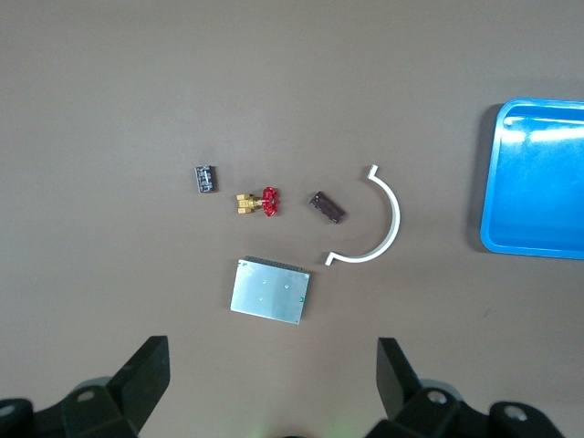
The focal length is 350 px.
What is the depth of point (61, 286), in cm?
69.7
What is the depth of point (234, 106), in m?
0.64
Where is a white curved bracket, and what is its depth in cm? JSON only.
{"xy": [396, 216], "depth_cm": 62.5}
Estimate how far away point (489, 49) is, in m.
0.60
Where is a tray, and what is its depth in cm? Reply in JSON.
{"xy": [534, 198], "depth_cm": 62.9}
